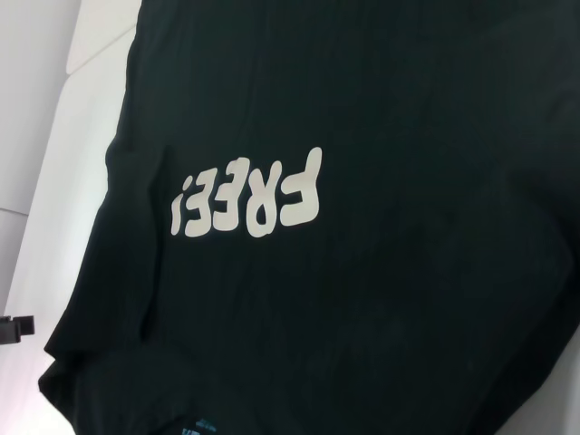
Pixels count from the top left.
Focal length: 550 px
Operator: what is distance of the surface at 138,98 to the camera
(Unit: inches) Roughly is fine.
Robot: approximately 22 inches
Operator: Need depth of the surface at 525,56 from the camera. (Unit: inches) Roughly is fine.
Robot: approximately 9 inches
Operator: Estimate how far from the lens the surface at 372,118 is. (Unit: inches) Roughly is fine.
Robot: approximately 12 inches
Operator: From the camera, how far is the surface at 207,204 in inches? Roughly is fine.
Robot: approximately 16 inches
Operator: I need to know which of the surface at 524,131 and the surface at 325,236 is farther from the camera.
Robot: the surface at 325,236
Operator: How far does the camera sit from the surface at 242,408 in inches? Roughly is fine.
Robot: approximately 13 inches
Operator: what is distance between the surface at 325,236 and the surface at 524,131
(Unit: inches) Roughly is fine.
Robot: approximately 5 inches
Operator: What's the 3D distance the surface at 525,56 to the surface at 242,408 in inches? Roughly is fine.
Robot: approximately 9 inches
